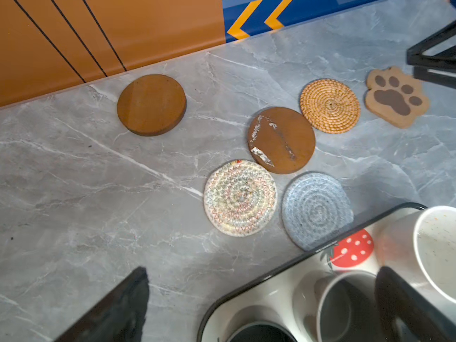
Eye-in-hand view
[request] To center the gripper on the white woven round at (239, 196), go left or right?
A) left B) right
[reply] A)
[request] sideways move needed to align with the wooden block at (397, 101)?
A) left: 25.0 centimetres B) right: 25.0 centimetres
[reply] B)
[request] Approach-axis distance from fingertips to the white woven round at (239, 196), please.
A) 41.2 centimetres B) 21.8 centimetres C) 77.9 centimetres
[reply] B)
[request] Compared with the jaws, is the brown disc at (152, 101) on the left or the right?
A) right B) left
[reply] B)
[request] Compared with the jaws, is the grey woven coaster at (317, 212) on the left or the right?
A) left B) right
[reply] B)
[request] What is the distance between the camera and the wooden block at (397, 101)?
A) 22.0 centimetres B) 43.3 centimetres
[reply] B)
